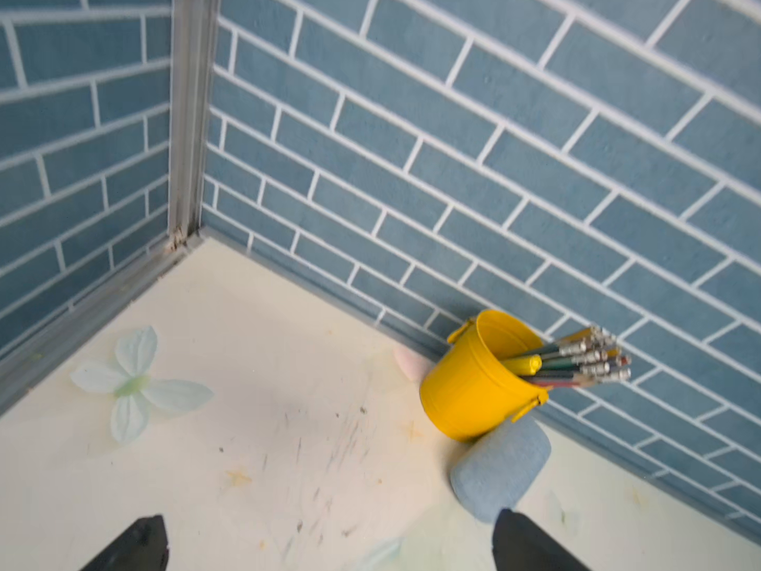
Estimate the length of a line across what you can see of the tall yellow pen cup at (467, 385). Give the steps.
Real size: about 14.8 cm
Opposite edges: (425, 411), (541, 340)
Size in pixels = sqrt((541 - 425)^2 + (411 - 340)^2) = 136 px
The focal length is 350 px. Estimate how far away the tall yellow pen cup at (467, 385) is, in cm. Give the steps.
Distance from the camera = focal length * real size / size in pixels = 350 * 14.8 / 136 = 38.1 cm
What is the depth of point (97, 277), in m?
0.39
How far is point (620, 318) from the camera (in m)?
0.39
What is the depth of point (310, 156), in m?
0.40
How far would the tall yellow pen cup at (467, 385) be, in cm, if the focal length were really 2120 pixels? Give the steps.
Distance from the camera = focal length * real size / size in pixels = 2120 * 14.8 / 136 = 230.7 cm
